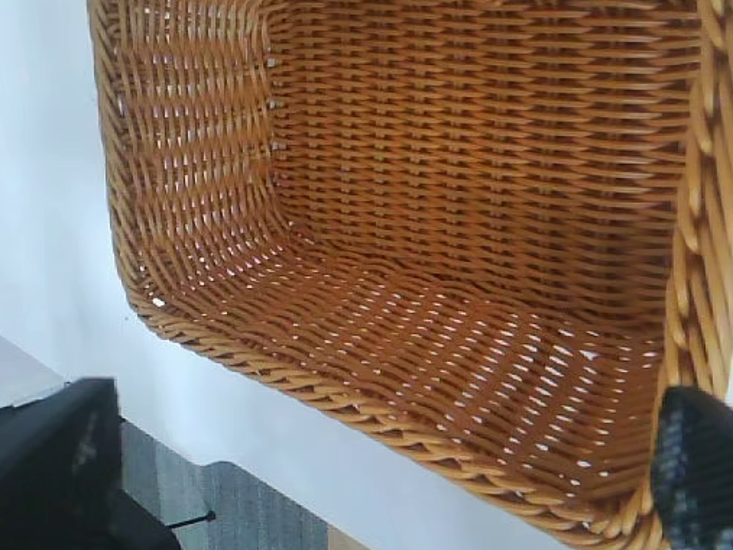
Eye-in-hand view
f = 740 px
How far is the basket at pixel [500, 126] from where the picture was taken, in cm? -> Roughly 29.5 centimetres.
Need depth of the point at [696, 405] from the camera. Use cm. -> Roughly 10.9 centimetres.
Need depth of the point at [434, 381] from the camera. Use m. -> Roughly 0.276 metres.
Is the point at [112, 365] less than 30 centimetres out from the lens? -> Nope.
